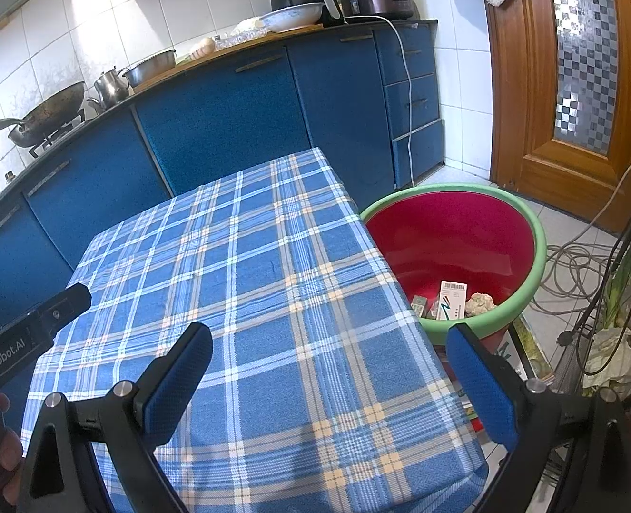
Prompt: Need depth of point column 231, row 476 from the camera. In cm, please. A rough figure will do. Tell me briefly.
Response: Seen from the camera, point column 231, row 476 lies at a depth of 16 centimetres.

Prompt: Point column 229, row 321 is how far from the camera? In cm, please. A rough figure will do. Tell me briefly.
Response: From where the picture was taken, point column 229, row 321 is about 28 centimetres away.

Prompt: What depth does the camera see point column 472, row 123 at? In cm, please. A rough figure will do. Tell me briefly.
Response: The distance between the lens and point column 472, row 123 is 114 centimetres.

Prompt: What's the depth to point column 169, row 45? In cm, please. A rough figure will do. Tell me briefly.
Response: The camera is separated from point column 169, row 45 by 86 centimetres.

Prompt: depth of point column 210, row 123
In cm, please. A rough figure will do. Tell me briefly.
Response: In this image, the depth of point column 210, row 123 is roughly 70 centimetres.

Prompt: farther from camera: point column 535, row 184 than point column 404, row 387? Yes or no?
Response: yes

Prompt: If I drew a straight line from point column 472, row 123 to point column 229, row 321, how long would it be? In cm, please. A rough figure will do. Tell me briefly.
Response: The distance of point column 472, row 123 from point column 229, row 321 is about 138 centimetres.

